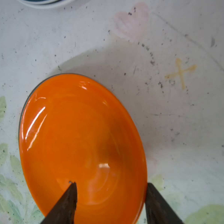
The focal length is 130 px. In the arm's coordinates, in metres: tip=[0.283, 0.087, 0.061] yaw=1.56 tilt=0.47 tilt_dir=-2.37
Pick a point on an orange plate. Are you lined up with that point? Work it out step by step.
Orange plate: at (80, 136)
Spot straight below the gripper: (121, 166)
Offset right in the picture ≈ -0.050 m
Offset up in the picture ≈ 0.023 m
Picture right, in the arm's axes = (cos(yaw), sin(yaw)) = (cos(1.56), sin(1.56)) = (0.011, 1.000)
Picture up, in the arm's axes = (-sin(yaw), cos(yaw)) = (-1.000, 0.011)
Move = offset right · picture right + offset up · picture up = -0.050 · (0.011, 1.000) + 0.023 · (-1.000, 0.011) = (-0.024, -0.050) m
Target = tip + move = (0.283, 0.087) + (-0.024, -0.050) = (0.259, 0.037) m
Length of the move = √((-0.024)² + (-0.050)²) = 0.055 m
Lined up (within 0.02 m)? 0.055 ≥ 0.02, so no
